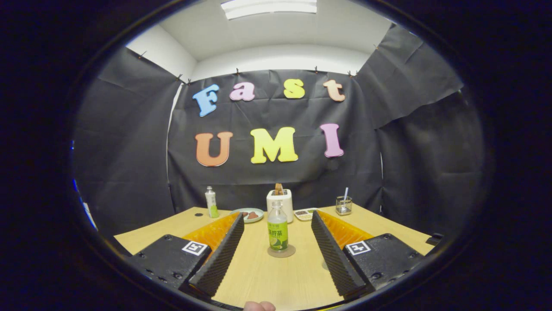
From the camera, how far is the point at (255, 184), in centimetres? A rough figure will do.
94 centimetres, roughly.
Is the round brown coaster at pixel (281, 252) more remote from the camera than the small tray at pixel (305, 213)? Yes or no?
no
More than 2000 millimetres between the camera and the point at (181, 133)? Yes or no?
no
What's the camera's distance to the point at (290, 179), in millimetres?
The camera is 957 millimetres from the point at (290, 179).
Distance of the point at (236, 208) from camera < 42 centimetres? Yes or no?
no
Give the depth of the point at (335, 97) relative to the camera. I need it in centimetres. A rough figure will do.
It's 105 centimetres away.
